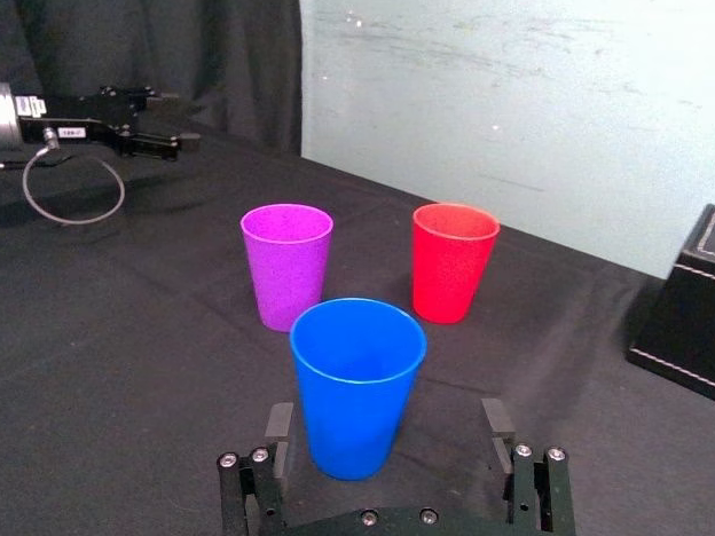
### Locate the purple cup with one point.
(288, 265)

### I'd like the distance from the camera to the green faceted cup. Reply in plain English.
The camera can't see the green faceted cup from here.

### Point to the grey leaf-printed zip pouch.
I don't see any grey leaf-printed zip pouch in this image.

